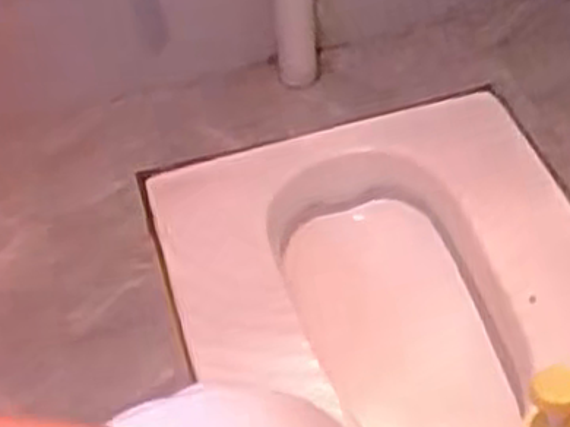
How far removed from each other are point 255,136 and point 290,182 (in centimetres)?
8.5

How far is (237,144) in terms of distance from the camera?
4.092ft

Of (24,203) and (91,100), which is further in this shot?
(91,100)

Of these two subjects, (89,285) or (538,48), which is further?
(538,48)

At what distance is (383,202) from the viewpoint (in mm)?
1225

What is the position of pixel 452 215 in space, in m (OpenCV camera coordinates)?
(0.189, 0.002, 1.147)

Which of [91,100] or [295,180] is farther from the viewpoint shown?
[91,100]

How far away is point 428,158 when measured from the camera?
3.890 ft

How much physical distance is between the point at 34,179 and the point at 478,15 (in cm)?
59.6

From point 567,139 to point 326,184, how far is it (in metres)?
0.291

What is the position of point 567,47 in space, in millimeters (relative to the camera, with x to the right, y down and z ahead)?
(370, -218, 1322)

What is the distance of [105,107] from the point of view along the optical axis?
1.335m

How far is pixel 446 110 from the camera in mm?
1231

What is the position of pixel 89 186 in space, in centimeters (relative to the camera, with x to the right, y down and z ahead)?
(-21.9, -3.0, 118.0)

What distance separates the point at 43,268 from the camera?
3.762 ft

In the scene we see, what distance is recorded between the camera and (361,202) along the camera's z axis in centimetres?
123.1

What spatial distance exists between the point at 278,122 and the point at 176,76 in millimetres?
154

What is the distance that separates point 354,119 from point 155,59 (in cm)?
26.7

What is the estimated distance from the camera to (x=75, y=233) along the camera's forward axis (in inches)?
45.47

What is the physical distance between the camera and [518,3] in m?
1.319

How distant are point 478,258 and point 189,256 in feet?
1.055
